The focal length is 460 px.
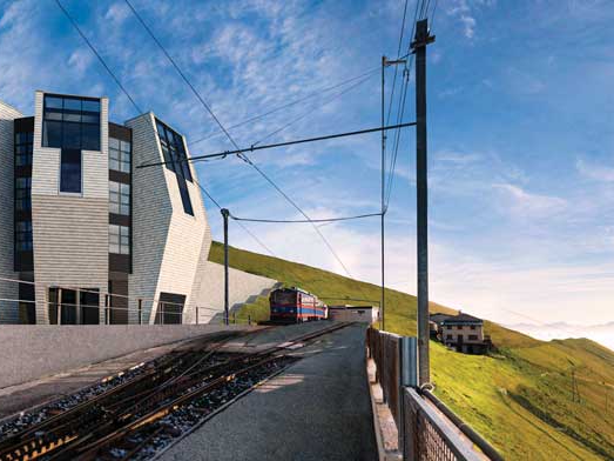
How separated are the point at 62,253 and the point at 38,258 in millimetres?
1447

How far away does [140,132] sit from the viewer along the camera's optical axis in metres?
34.9

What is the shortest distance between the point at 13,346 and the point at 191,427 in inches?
342

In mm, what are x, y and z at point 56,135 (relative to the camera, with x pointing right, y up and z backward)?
(-16733, 6328, -31486)

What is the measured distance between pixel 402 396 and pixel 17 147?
116 ft

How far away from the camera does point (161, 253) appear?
108ft

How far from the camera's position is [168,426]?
9226 mm

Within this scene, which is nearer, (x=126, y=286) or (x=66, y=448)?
(x=66, y=448)

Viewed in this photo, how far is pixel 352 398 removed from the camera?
1168 cm

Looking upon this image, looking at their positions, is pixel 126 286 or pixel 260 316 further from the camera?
pixel 260 316

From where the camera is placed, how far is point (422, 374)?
10761 mm

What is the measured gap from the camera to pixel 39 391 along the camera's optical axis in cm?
1358

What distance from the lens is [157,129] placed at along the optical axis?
35170 millimetres

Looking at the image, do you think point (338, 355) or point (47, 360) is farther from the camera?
point (338, 355)

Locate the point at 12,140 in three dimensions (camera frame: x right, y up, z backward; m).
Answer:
(-20.48, 6.24, -32.81)

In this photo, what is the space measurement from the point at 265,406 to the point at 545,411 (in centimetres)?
7153

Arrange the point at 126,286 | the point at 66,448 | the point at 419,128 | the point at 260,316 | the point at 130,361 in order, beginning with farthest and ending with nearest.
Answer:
the point at 260,316, the point at 126,286, the point at 130,361, the point at 419,128, the point at 66,448

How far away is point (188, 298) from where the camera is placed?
37.0m

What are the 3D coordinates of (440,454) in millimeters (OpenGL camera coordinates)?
(787, -1313, -2675)

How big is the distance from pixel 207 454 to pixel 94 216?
2660cm

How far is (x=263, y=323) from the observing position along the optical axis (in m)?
42.8

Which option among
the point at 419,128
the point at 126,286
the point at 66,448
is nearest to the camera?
the point at 66,448

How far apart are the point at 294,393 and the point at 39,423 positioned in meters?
5.78
